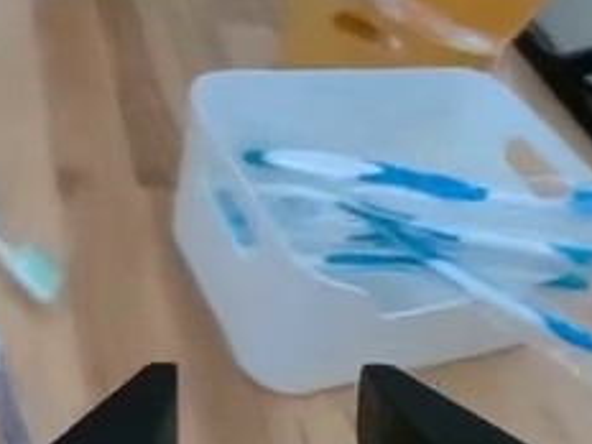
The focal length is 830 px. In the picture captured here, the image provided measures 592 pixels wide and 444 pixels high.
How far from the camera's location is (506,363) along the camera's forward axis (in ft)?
1.439

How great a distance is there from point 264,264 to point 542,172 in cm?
19.2

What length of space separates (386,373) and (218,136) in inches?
10.34

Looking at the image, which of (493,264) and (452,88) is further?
(452,88)

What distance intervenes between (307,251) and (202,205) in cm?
6.2

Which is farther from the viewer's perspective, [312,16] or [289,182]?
[312,16]

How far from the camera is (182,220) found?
0.407 meters

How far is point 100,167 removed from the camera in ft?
1.454

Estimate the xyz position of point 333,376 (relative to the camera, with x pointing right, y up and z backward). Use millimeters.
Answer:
(15, -69, -371)

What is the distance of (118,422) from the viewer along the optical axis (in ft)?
0.274

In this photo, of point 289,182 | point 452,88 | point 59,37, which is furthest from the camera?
point 59,37

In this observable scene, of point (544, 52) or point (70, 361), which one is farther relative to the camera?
point (544, 52)

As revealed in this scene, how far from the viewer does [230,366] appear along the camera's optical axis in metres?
0.374

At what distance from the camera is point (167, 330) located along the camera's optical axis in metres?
0.376

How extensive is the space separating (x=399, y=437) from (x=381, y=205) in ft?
1.040

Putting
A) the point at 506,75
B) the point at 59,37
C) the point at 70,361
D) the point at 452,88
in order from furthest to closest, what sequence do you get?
the point at 506,75
the point at 59,37
the point at 452,88
the point at 70,361

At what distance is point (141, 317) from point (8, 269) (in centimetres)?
6.5

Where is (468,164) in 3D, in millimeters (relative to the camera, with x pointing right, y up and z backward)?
(96, 32, -489)

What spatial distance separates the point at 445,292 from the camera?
1.261 feet

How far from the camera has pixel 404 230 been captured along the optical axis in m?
0.397

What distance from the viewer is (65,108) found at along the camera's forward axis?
47.0 centimetres

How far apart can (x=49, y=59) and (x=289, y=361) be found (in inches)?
10.28

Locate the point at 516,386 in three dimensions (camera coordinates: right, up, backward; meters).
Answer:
(0.109, -0.083, -0.429)
